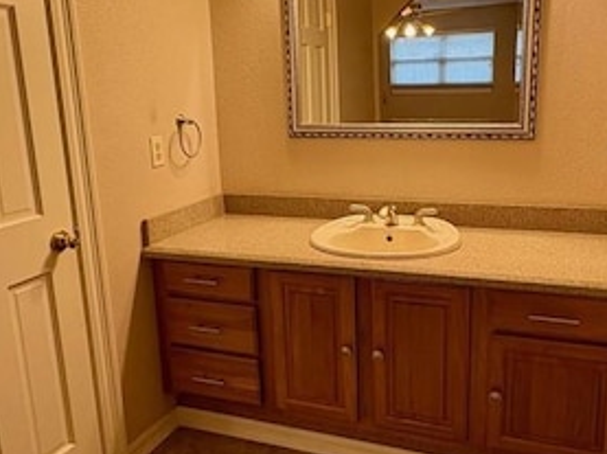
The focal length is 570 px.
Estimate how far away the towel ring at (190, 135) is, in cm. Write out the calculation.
Endpoints: (186, 115), (189, 161)
Actual span: about 18.5 cm
Span in pixels = sqrt((189 - 186)^2 + (161 - 115)^2) = 46 px
Distance = focal length * actual span / span in pixels = 570 * 18.5 / 46 = 229.2 cm
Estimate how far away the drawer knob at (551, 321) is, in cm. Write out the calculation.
Endpoints: (528, 318), (580, 323)
Actual span: about 15.5 cm
Span in pixels = sqrt((580 - 528)^2 + (323 - 318)^2) = 52 px
Distance = focal length * actual span / span in pixels = 570 * 15.5 / 52 = 169.9 cm
